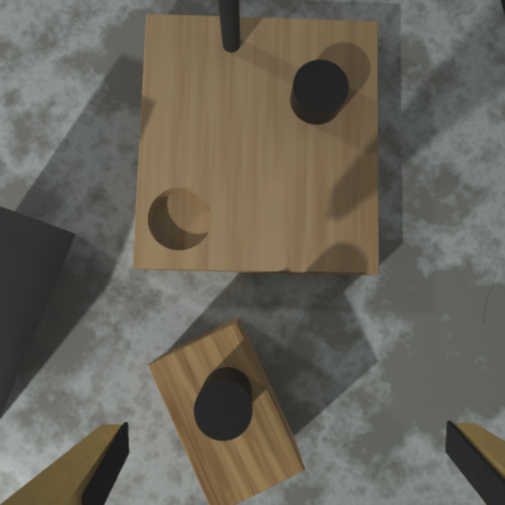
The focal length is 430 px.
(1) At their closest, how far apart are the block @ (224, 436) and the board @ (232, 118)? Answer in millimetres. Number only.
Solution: 22
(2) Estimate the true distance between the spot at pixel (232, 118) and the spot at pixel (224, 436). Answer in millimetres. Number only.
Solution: 140
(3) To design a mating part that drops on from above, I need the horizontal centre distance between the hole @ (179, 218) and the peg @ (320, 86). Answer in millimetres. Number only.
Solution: 87
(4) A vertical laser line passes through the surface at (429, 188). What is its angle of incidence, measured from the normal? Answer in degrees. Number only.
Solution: 0
